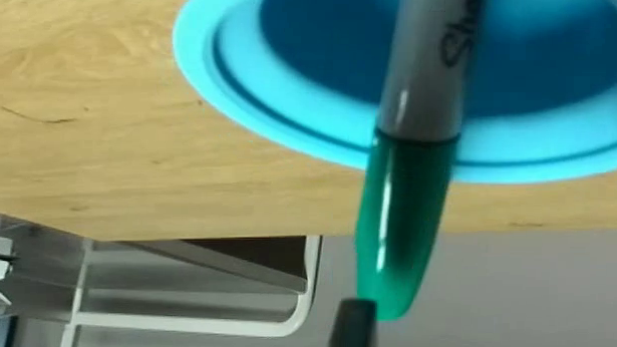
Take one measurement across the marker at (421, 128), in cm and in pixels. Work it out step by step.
Real size ~ 1.6 cm
Endpoints: (378, 120), (459, 135)
Apparent size = sqrt((459 - 378)**2 + (135 - 120)**2) = 82 px
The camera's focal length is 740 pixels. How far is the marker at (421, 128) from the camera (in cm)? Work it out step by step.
Distance from the camera = focal length * real size / apparent size = 740 * 1.6 / 82 = 14.4 cm
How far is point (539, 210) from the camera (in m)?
0.477
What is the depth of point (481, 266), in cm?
90.8
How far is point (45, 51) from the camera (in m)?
0.307
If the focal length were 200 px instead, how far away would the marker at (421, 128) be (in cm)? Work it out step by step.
Distance from the camera = focal length * real size / apparent size = 200 * 1.6 / 82 = 3.9 cm
